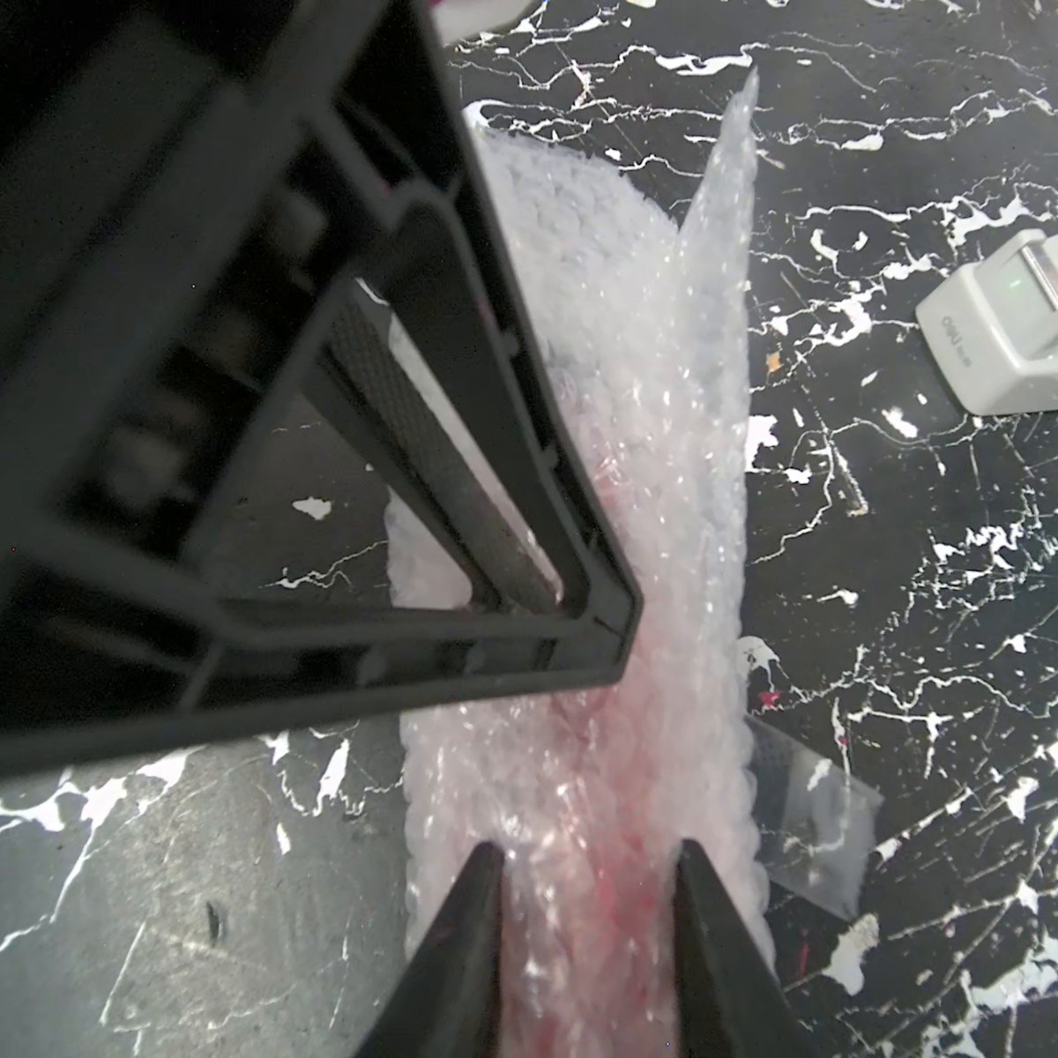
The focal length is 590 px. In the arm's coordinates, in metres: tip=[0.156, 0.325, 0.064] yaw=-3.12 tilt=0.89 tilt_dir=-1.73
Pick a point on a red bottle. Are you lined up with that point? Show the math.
Red bottle: at (614, 915)
Where the gripper would land if lowered vertically: (588, 870)
Error right in the picture ~ 0.005 m
Error up in the picture ~ -0.006 m
Picture right, in the arm's axes = (cos(yaw), sin(yaw)) = (cos(-3.12), sin(-3.12)) = (-1.000, -0.022)
Picture up, in the arm's axes = (-sin(yaw), cos(yaw)) = (0.022, -1.000)
Move = error right * picture right + error up * picture up = 0.005 * (-1.000, -0.022) + (-0.006) * (0.022, -1.000) = (-0.005, 0.006) m
New position = tip + move = (0.156, 0.325) + (-0.005, 0.006) = (0.151, 0.331) m
Length of the move = sqrt((-0.005)**2 + 0.006**2) = 0.008 m
Lined up (within 0.02 m)? 0.008 < 0.02, so yes
